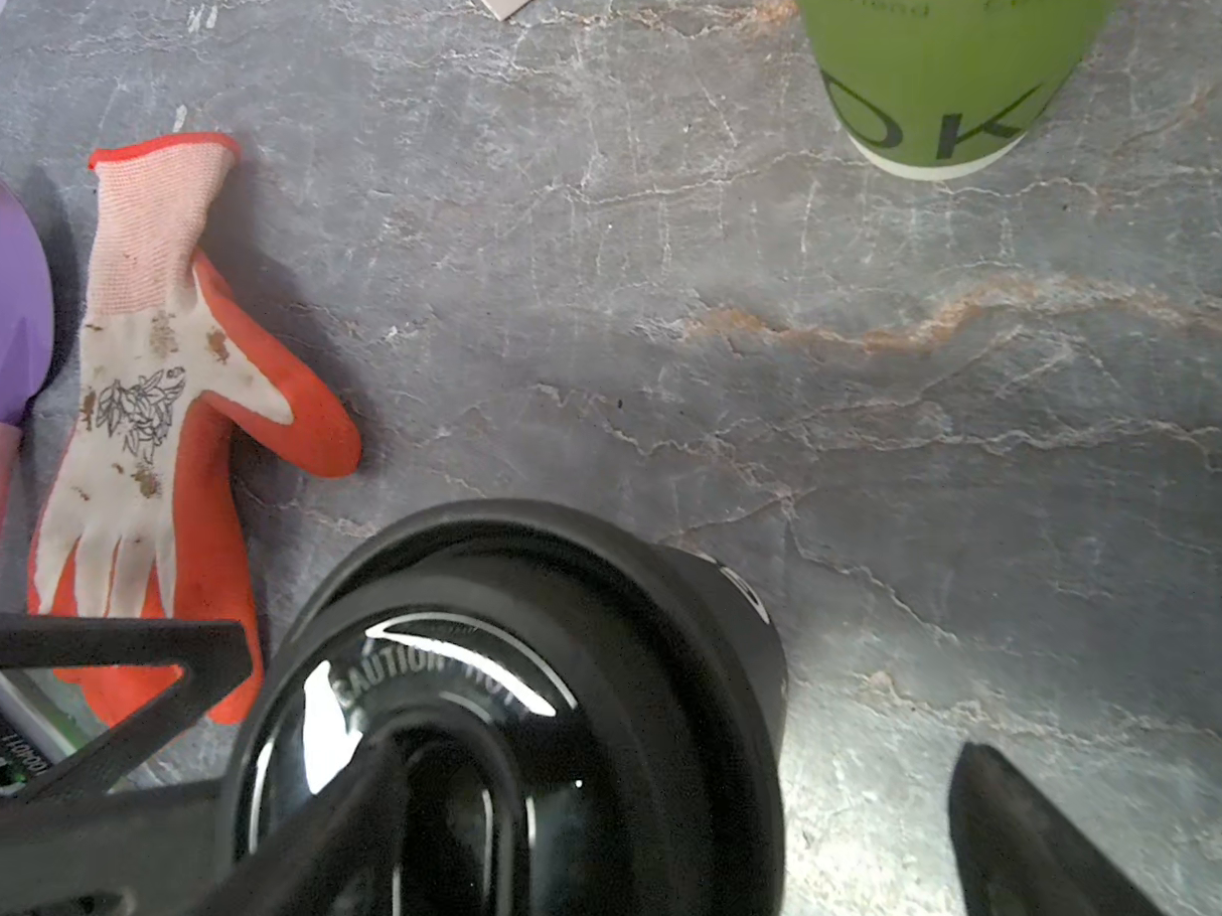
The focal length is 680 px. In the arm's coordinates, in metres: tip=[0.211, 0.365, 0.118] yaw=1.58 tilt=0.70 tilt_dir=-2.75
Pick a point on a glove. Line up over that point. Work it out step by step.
Glove: pixel (138, 539)
Going straight down, the gripper lands at: (674, 789)
Gap right in the picture ~ -0.234 m
Gap up in the picture ~ 0.030 m
Picture right, in the arm's axes = (cos(yaw), sin(yaw)) = (cos(1.58), sin(1.58)) = (-0.009, 1.000)
Picture up, in the arm's axes = (-sin(yaw), cos(yaw)) = (-1.000, -0.009)
Move = gap right * picture right + gap up * picture up = -0.234 * (-0.009, 1.000) + 0.030 * (-1.000, -0.009) = (-0.028, -0.234) m
New position = tip + move = (0.211, 0.365) + (-0.028, -0.234) = (0.183, 0.131) m
Length of the move = sqrt((-0.028)**2 + (-0.234)**2) = 0.236 m
Lined up before the move (within 0.02 m)? 0.236 >= 0.02, so no
